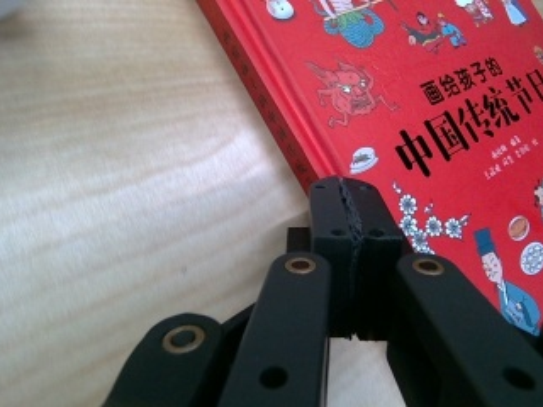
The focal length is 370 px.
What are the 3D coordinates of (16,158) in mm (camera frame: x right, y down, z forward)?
(-61, -11, 93)

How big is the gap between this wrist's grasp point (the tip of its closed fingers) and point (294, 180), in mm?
15

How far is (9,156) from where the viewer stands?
93 mm

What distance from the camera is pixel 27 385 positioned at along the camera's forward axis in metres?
0.082

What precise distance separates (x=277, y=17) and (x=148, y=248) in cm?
7.3

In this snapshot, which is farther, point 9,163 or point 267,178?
point 267,178

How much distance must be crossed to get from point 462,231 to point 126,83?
108 mm

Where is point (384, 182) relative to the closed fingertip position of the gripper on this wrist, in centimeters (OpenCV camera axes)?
(1.2, -0.8, -1.0)

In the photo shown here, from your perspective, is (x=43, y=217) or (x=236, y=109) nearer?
(x=43, y=217)

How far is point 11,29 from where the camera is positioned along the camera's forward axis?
10.2 centimetres

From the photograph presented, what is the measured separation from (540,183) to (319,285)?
126mm

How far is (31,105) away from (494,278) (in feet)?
0.452

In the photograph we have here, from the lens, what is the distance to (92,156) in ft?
0.326

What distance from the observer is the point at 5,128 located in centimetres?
9.5

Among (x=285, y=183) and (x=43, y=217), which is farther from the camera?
(x=285, y=183)

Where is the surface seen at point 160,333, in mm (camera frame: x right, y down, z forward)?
(-18, 21, 60)

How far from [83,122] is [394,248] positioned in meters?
0.085

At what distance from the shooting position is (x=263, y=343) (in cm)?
5.5

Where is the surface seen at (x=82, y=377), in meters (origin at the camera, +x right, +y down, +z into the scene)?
(-0.042, 0.039, 0.085)

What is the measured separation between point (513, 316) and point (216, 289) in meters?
0.090

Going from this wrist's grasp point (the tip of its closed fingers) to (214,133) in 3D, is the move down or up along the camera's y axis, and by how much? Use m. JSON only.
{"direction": "up", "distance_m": 0.023}

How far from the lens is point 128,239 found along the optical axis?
0.316 feet

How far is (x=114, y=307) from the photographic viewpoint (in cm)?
9.1

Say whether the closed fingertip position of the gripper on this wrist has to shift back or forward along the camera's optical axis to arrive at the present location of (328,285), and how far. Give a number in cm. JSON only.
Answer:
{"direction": "back", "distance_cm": 4.4}

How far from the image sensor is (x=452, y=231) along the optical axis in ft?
0.347

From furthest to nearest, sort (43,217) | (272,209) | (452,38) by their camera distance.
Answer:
(452,38) > (272,209) > (43,217)

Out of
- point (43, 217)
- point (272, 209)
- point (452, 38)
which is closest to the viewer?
point (43, 217)
